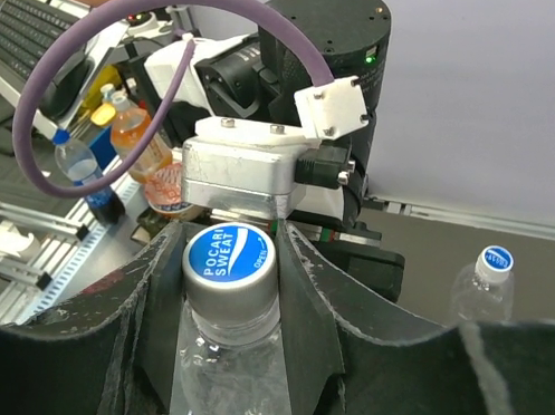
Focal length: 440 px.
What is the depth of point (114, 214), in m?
0.89
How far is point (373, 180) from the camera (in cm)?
85.3
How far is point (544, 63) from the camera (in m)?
0.56
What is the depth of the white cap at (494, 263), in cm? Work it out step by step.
Actual span ≈ 3.9 cm
Endpoints: (486, 282), (501, 247)
Span in the image = √((501 − 486)² + (282 − 247)²) = 38 px
Depth = focal length × actual span ÷ span in the image = 440 × 3.9 ÷ 38 = 45.2 cm
